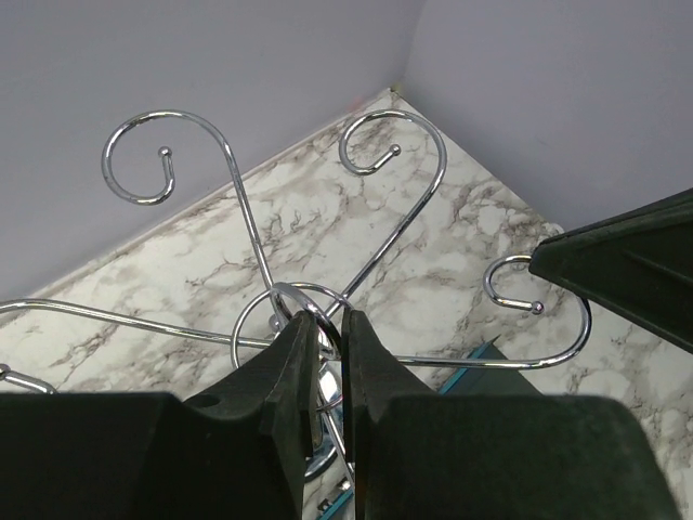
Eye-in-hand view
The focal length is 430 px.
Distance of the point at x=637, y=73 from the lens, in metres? around 0.486 metres
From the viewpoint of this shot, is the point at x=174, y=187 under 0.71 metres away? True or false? true
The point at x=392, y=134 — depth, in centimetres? around 67.9 centimetres
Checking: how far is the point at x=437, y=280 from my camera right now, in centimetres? around 57.3 centimetres
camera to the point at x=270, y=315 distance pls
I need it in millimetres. around 516 millimetres
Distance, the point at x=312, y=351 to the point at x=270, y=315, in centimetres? around 39.8 centimetres
